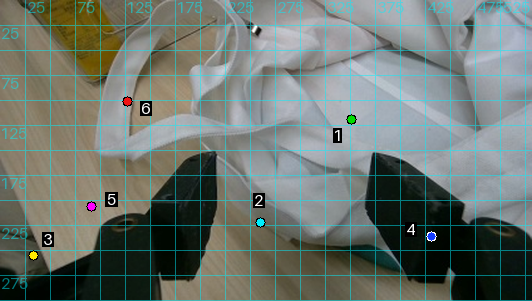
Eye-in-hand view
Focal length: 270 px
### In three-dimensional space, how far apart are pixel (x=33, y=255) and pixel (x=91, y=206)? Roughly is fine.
About 6 in.

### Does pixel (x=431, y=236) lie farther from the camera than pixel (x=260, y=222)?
No.

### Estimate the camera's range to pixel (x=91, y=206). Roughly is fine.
About 7 in.

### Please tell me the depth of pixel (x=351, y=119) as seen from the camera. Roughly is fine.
About 9 in.

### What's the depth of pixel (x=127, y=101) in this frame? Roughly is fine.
About 9 in.

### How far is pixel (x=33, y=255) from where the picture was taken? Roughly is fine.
About 11 in.

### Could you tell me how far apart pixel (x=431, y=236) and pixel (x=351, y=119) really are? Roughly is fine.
About 6 in.

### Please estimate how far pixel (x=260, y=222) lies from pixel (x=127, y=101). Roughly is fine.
About 6 in.

